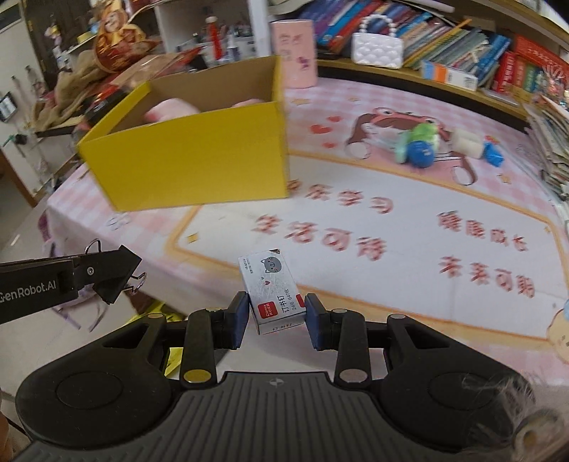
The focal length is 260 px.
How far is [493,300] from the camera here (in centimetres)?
19.2

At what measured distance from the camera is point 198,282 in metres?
0.247

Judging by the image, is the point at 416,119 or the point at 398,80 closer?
the point at 416,119

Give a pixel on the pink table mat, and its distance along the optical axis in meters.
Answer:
(409, 226), 0.261 meters

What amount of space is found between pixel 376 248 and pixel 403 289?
50mm

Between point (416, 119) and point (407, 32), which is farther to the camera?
point (407, 32)

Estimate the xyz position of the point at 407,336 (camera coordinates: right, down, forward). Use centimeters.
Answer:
(4.2, 3.2, 7.2)

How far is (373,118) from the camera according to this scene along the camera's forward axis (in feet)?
1.375

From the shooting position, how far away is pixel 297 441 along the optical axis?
1.49 inches

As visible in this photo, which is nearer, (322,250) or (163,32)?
(322,250)

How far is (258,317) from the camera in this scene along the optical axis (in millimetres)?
135

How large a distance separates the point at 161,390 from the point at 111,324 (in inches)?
49.87

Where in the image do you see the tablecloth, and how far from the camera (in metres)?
(356, 226), 0.269 metres

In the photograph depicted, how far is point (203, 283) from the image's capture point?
0.804ft

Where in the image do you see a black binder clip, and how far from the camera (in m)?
(123, 271), 0.164 m

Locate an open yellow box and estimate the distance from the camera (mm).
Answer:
(192, 167), 268 mm

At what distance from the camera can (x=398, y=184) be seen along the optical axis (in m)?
0.304

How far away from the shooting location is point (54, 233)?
1.457 ft

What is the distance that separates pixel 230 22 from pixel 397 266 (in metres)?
0.980

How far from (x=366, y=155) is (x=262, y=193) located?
165mm

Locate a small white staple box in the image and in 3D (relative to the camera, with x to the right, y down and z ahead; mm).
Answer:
(273, 292), at (-1, 31, 146)

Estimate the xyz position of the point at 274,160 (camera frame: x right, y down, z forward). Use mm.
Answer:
(0, -77, 262)
